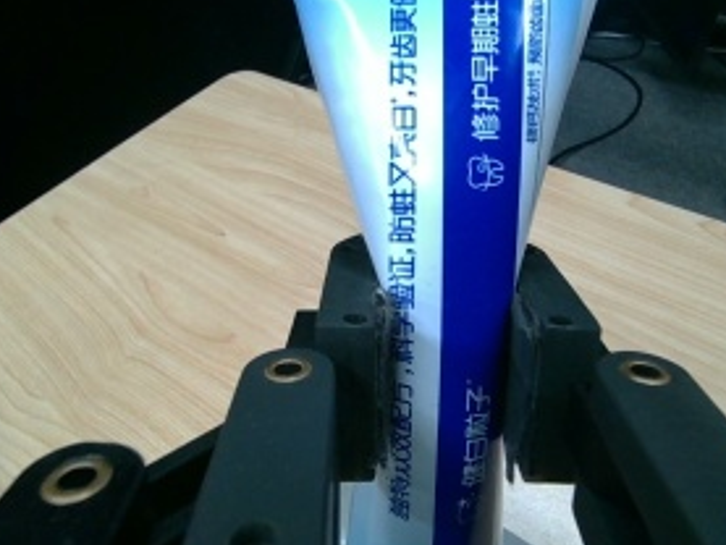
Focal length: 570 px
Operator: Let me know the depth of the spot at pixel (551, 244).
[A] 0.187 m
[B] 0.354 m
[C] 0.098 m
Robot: B
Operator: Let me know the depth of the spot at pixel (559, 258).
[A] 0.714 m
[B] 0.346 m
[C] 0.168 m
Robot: B
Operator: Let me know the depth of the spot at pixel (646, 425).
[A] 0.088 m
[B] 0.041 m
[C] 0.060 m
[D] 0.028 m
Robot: C
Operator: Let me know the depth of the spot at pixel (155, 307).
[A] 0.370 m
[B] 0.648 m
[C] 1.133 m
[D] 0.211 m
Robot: A
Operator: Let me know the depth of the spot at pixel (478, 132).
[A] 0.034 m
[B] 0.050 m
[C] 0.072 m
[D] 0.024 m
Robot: C
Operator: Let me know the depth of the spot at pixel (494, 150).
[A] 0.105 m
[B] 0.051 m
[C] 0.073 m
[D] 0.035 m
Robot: C
